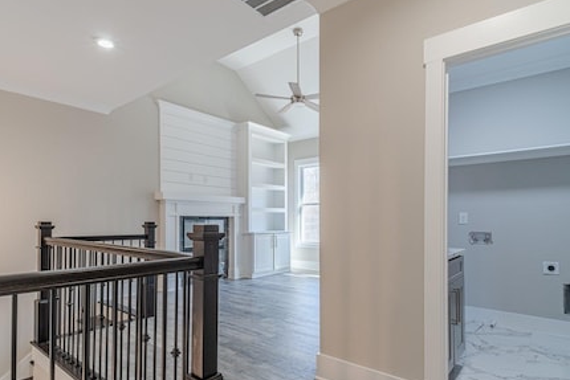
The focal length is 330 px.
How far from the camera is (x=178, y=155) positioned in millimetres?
5397

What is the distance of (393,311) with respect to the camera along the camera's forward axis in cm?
194

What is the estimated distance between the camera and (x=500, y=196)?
12.1ft

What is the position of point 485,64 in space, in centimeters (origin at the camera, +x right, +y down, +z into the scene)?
(199, -122, 355)

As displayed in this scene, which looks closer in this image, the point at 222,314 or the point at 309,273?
the point at 222,314

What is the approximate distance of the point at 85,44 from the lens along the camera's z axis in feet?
9.35

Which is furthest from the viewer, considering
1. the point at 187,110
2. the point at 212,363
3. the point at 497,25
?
the point at 187,110

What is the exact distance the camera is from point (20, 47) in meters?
2.84

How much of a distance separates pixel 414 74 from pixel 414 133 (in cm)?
33

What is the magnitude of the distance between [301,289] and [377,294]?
329cm

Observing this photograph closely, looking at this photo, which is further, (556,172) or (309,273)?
(309,273)

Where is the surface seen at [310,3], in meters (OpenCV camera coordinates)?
(0.17, -1.28, 2.48)

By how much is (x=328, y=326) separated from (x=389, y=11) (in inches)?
79.4

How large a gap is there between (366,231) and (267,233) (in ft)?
14.9

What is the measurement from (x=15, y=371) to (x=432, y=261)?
191cm

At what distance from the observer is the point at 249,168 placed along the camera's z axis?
6334mm

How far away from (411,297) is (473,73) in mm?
2874

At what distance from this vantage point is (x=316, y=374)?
2.20 meters

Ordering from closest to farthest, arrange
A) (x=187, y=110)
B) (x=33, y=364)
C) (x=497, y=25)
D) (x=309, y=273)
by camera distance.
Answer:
(x=497, y=25), (x=33, y=364), (x=187, y=110), (x=309, y=273)

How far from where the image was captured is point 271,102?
6.93 metres

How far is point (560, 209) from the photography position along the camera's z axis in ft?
11.0

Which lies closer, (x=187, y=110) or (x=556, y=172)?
(x=556, y=172)

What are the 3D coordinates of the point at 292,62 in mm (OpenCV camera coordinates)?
(114, -2167, 6085)
